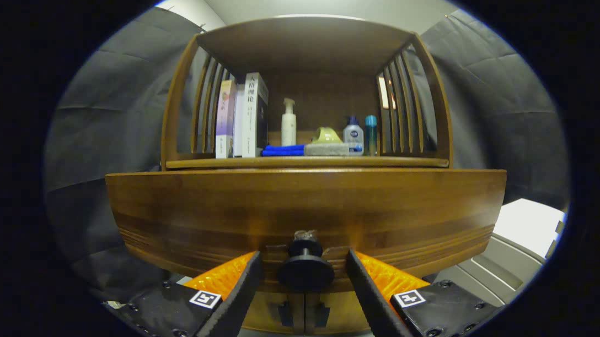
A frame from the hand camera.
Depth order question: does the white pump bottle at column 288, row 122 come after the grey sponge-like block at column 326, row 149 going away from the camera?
Yes

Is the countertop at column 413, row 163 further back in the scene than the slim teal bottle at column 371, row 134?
No

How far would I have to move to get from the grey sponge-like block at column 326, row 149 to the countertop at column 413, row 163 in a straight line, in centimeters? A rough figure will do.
I'd say 15 centimeters.

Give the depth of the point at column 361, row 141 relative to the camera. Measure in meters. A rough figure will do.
Roughly 0.52 meters.

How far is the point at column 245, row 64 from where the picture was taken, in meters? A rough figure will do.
0.51 meters, roughly.

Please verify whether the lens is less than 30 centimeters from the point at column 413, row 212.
Yes

